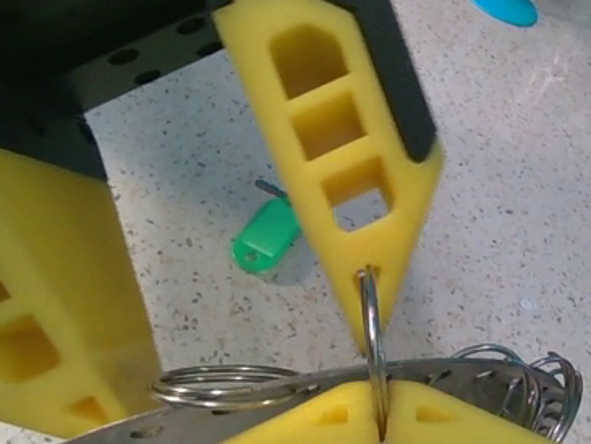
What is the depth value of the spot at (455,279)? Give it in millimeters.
321 mm
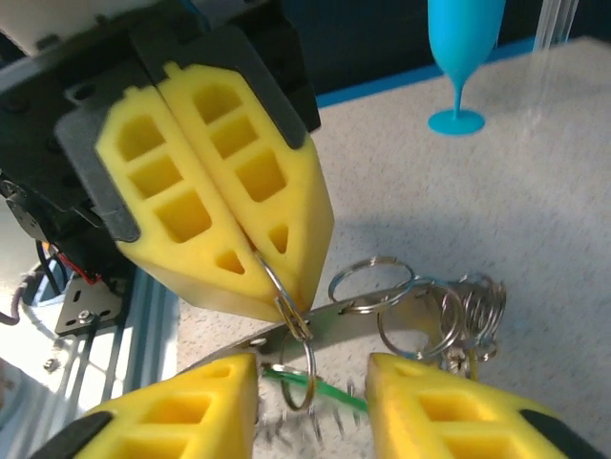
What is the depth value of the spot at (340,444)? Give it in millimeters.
255 mm
